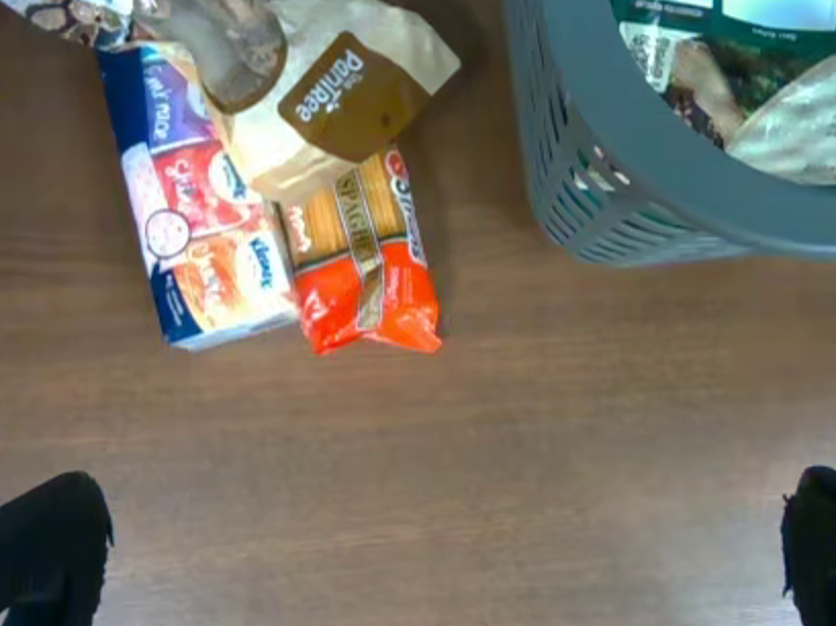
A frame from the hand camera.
**Question:** How far ahead along the tool axis is the red-orange packet at pixel [364, 262] from the TCP (cm)?
**Answer:** The red-orange packet at pixel [364, 262] is 27.9cm ahead.

**Question:** Say whether the arm needs to shift left or right to align with the red-orange packet at pixel [364, 262].
**Answer:** It's left for the red-orange packet at pixel [364, 262].

**Question:** Which way is the blue-and-white packet at pixel [191, 211], left or right of the gripper jaws?
**Answer:** left

**Question:** How deep is the blue-and-white packet at pixel [191, 211] relative to the fingertips, in the gripper's pointing direction (cm)?
**Answer:** Approx. 27.6cm.

